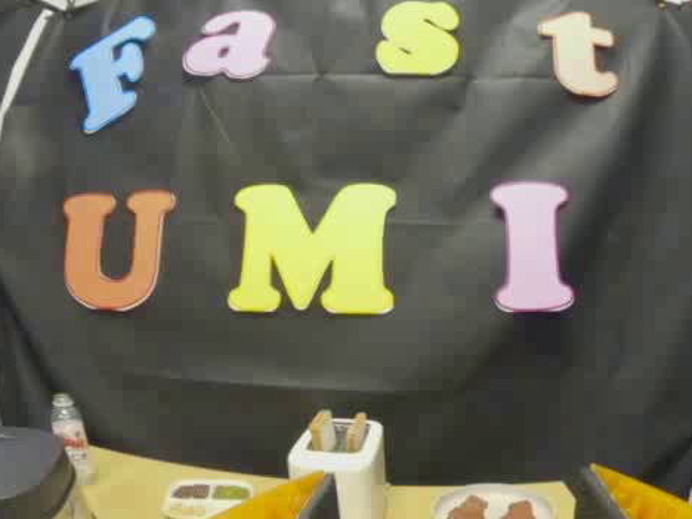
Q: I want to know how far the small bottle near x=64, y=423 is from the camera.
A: Approx. 721 millimeters
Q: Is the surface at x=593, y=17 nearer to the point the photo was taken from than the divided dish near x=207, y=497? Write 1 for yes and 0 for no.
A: 0
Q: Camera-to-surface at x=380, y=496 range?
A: Approx. 674 millimeters
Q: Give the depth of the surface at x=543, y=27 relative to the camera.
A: Approx. 1024 millimeters
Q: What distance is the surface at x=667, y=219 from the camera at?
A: Approx. 899 millimeters
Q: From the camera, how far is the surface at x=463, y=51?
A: Approx. 1053 millimeters
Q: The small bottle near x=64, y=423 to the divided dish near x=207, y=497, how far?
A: Approx. 311 millimeters
